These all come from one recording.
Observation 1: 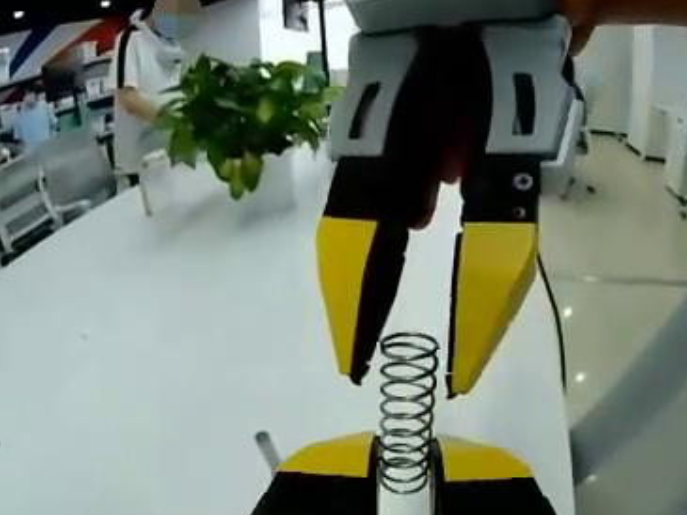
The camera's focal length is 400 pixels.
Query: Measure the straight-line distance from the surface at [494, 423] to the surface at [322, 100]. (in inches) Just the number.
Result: 24.2
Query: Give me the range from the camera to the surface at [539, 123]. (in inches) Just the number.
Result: 4.0
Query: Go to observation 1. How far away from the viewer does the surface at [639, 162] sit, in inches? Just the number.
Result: 135.8
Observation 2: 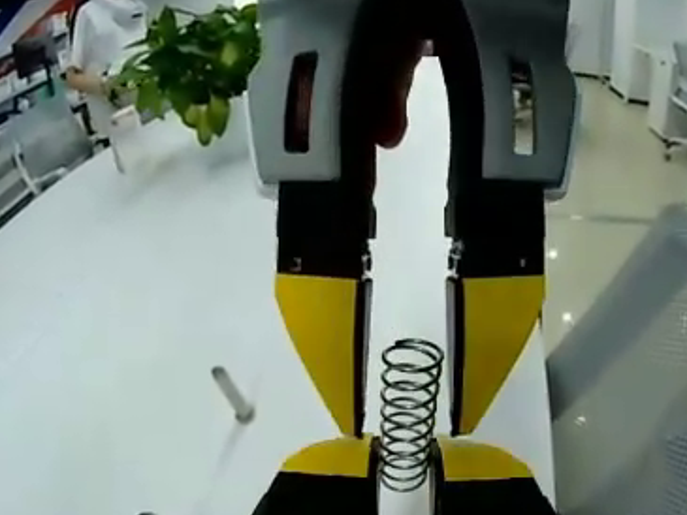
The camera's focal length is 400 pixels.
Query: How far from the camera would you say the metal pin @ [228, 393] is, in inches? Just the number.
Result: 10.6
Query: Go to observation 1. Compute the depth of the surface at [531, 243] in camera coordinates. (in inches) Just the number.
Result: 3.6
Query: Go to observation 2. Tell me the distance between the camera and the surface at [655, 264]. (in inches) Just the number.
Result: 7.8
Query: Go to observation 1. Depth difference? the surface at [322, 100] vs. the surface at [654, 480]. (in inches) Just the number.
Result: 20.0
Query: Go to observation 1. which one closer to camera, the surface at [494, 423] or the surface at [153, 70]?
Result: surface at [494, 423]
